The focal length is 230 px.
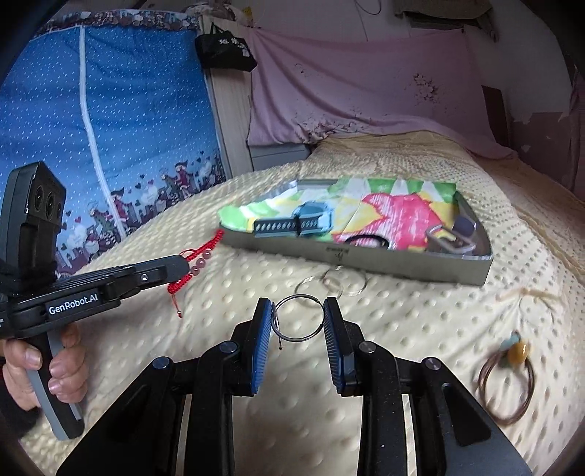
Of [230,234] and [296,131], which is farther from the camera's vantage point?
[296,131]

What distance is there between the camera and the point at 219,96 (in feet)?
3.794

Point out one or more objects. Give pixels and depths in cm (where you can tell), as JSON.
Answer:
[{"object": "metal clip", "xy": [450, 238]}, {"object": "grey tray", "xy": [366, 262], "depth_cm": 21.8}, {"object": "black band", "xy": [366, 240]}, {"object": "yellow bead", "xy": [519, 353]}, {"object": "teal watch", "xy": [304, 220], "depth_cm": 25.4}]

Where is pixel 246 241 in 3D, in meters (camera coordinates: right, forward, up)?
(-0.062, 0.289, 0.008)

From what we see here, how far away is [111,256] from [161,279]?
1.044 feet

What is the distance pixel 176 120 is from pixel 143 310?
3.429 ft

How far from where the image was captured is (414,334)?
0.463 ft

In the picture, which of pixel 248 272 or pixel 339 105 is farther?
pixel 339 105

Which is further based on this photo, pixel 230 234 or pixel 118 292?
pixel 230 234

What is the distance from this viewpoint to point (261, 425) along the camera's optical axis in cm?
10.6

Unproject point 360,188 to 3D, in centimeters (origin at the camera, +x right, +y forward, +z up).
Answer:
(13.1, 42.0, 11.6)

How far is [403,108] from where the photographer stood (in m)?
1.174

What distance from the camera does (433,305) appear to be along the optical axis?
16.0 centimetres

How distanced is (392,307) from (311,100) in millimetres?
1544

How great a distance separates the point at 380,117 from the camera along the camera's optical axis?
112.7 centimetres

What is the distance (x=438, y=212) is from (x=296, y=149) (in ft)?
3.898

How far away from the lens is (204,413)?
4.4cm

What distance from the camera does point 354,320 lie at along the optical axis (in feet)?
0.563
